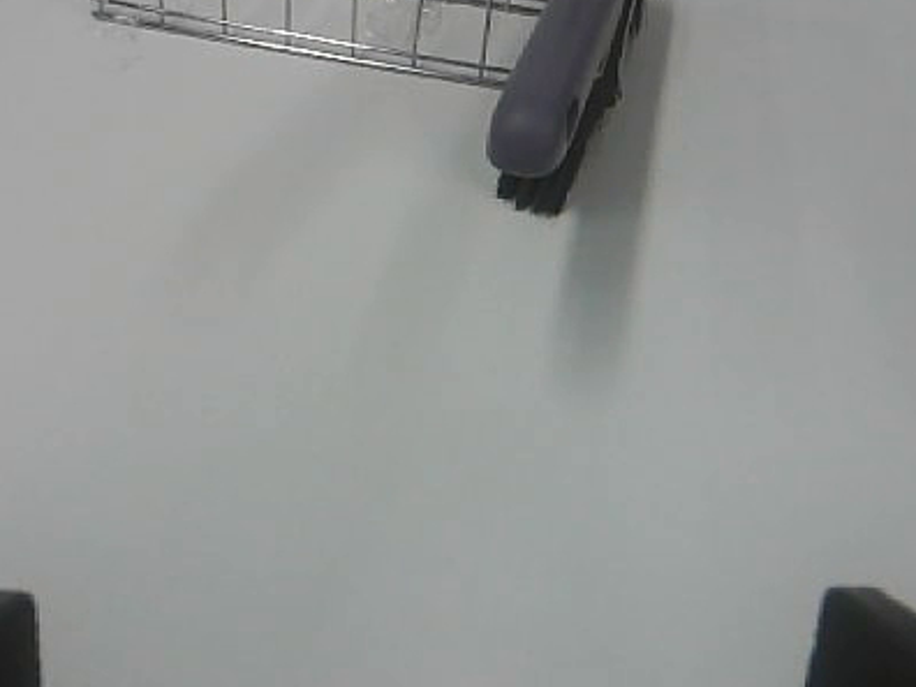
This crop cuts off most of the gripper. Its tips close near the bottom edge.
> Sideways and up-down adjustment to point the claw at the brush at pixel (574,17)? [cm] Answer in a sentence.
Correction is 7.1 centimetres to the right and 3.7 centimetres up.
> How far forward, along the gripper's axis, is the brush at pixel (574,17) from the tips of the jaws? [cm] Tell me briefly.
39.9 centimetres or so.
